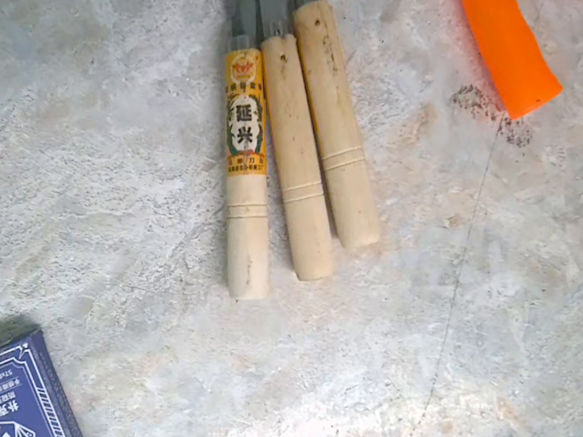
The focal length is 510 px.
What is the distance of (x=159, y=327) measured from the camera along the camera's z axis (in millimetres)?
297

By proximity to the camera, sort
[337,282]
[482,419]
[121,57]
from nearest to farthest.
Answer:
[121,57] → [337,282] → [482,419]

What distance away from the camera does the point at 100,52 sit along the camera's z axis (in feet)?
0.946

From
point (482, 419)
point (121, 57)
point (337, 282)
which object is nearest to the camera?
point (121, 57)

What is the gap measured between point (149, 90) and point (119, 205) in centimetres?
6.4

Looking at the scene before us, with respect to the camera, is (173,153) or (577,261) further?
(577,261)

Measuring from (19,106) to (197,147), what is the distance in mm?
103

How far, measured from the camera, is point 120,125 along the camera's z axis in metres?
0.291

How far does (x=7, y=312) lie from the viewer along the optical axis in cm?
27.5

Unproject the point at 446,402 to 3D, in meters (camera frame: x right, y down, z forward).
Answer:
(0.097, 0.113, 0.343)

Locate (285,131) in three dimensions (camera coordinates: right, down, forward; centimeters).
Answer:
(-0.6, -4.3, 29.4)

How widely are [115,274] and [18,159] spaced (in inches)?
3.26

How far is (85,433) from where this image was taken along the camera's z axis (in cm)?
28.6

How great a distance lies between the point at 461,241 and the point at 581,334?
0.103 meters

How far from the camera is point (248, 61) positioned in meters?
0.289

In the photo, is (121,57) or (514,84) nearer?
(121,57)

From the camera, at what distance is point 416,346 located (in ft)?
1.106

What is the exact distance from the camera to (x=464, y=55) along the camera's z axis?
1.117 feet

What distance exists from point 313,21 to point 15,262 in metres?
0.210

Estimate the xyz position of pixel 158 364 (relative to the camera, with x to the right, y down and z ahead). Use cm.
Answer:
(-8.2, 8.4, 29.7)

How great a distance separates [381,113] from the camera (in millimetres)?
329

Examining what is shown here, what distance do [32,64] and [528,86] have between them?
281 millimetres

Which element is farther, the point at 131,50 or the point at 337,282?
the point at 337,282
